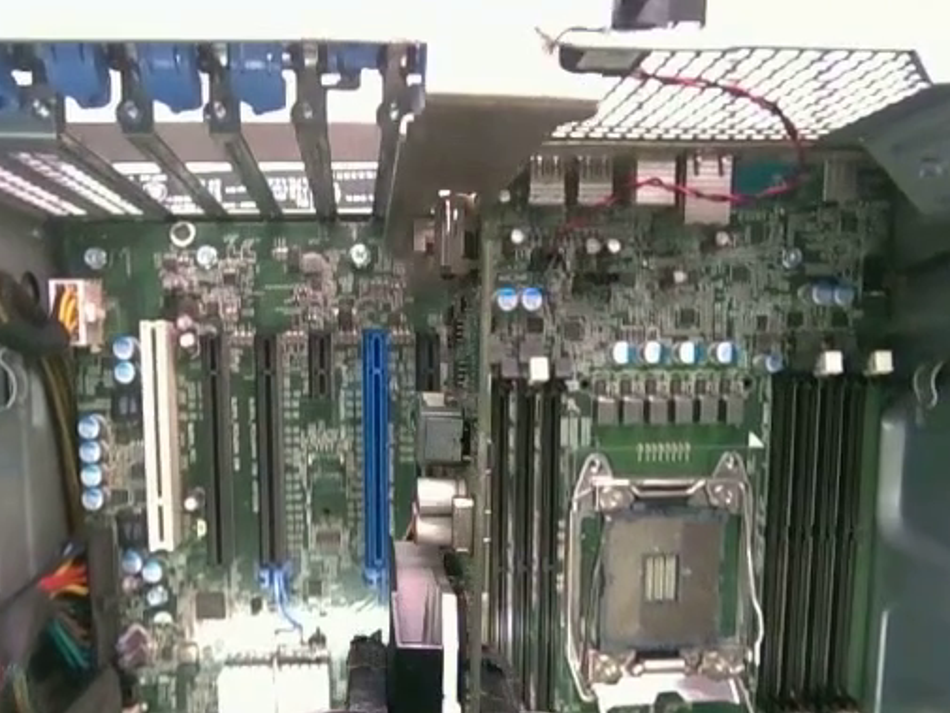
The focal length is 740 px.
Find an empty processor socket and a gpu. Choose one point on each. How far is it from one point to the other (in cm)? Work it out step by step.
Empty processor socket: at (661, 572), depth ≈ 30.2 cm
Gpu: at (418, 680), depth ≈ 12.4 cm
Difference in the image plane ≈ 10.7 cm
Depth difference = 30.2 − 12.4 = 17.8 cm
Total distance = √(difference in the image plane² + depth difference²) = √(10.7² + 17.8²) = 20.8 cm
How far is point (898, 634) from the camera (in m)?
0.294
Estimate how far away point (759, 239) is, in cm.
28.9
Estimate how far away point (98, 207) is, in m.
0.256
